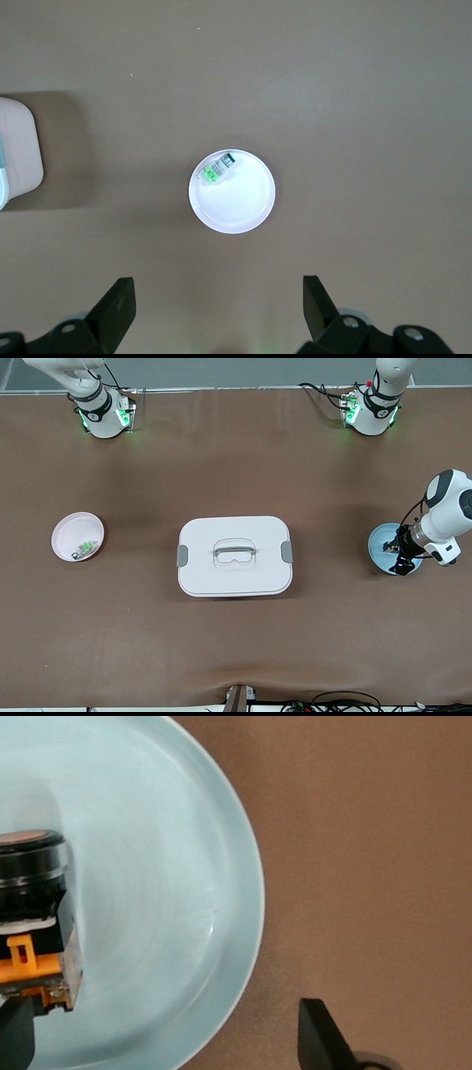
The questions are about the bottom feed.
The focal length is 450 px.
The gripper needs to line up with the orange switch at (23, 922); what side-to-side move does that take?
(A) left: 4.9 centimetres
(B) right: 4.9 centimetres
A
